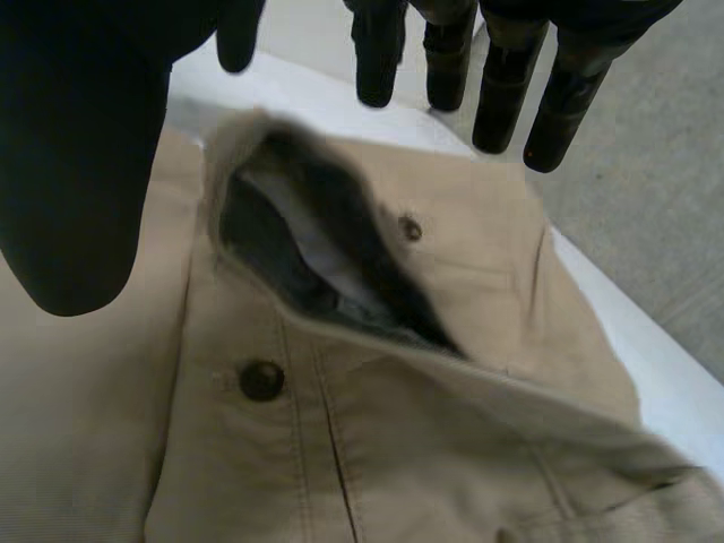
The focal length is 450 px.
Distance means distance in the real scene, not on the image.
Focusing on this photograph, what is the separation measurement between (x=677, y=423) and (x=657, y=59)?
495 mm

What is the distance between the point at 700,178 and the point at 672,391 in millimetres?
296

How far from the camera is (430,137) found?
0.736 metres

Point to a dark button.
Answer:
(261, 381)

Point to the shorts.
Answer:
(453, 454)

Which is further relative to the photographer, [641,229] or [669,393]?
[641,229]

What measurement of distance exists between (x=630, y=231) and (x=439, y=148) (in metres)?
0.307

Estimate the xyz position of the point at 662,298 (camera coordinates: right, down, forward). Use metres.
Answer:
(0.422, 0.042, 0.613)

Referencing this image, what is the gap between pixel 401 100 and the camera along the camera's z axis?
0.842 metres

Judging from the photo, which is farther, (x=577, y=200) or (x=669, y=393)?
(x=577, y=200)

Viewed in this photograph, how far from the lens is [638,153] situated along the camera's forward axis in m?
0.636

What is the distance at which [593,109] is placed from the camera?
68.1cm

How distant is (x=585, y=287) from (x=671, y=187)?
0.190m

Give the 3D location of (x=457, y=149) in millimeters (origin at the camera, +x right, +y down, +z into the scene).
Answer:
(174, -206, 778)

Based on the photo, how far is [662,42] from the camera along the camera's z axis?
0.614 meters

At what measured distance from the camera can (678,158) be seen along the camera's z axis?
600mm

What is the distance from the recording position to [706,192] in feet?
1.891

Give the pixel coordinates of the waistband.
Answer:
[341, 328]

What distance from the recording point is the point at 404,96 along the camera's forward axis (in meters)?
0.841
